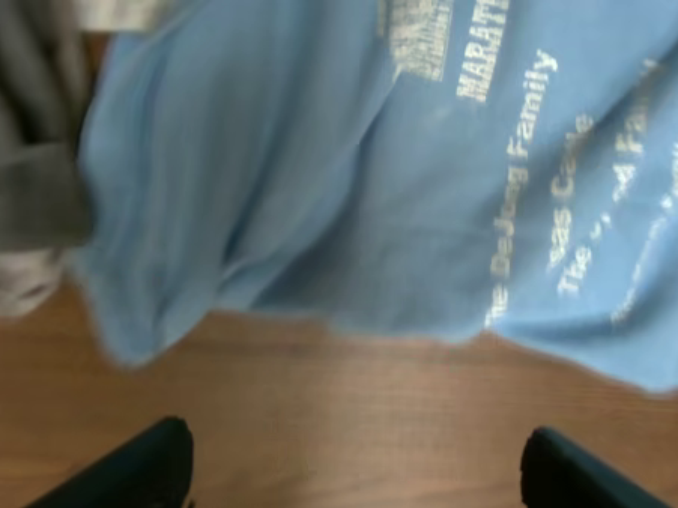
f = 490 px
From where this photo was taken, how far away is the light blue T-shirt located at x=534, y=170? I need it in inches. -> 8.2 inches
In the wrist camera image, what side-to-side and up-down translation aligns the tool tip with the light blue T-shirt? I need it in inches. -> Right: 3.0 inches, up: 0.8 inches
